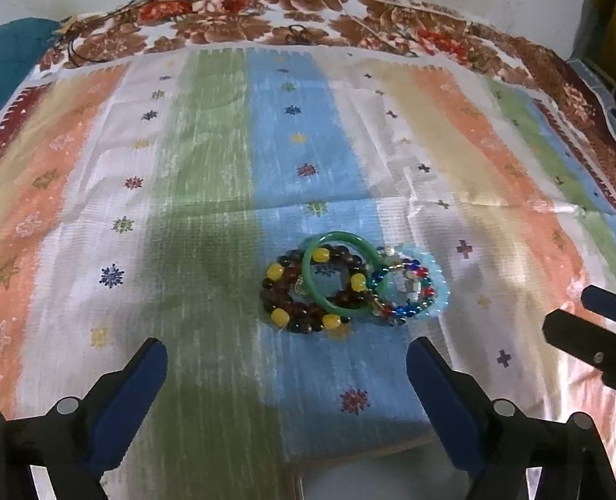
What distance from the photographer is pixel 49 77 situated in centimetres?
42.4

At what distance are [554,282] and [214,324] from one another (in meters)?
0.372

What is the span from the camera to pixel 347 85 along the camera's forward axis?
0.447 meters

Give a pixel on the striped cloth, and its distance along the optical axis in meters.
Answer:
[204,184], 0.306 meters

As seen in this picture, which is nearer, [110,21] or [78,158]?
[78,158]

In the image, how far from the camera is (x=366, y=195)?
0.318m

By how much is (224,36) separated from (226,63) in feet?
0.469

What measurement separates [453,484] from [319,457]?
108 millimetres

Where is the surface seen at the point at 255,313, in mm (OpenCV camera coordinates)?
(-40, 49, 241)

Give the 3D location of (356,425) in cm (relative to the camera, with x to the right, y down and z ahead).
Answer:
(3.6, 12.4, 20.1)

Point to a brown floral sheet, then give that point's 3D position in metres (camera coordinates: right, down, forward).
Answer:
(229, 12), at (-0.172, -0.559, 0.580)

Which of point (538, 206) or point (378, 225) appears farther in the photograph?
point (538, 206)

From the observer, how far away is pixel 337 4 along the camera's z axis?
611 millimetres

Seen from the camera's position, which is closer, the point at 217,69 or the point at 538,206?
the point at 538,206

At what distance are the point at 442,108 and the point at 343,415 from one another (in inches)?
19.08

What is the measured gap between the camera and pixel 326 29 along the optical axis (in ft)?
1.879

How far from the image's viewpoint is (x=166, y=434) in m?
0.172

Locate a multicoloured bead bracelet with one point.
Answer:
[404, 297]

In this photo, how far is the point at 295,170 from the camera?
0.329m

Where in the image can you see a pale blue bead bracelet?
(437, 285)

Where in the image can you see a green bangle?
(336, 271)

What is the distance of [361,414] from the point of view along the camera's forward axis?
20.6 centimetres
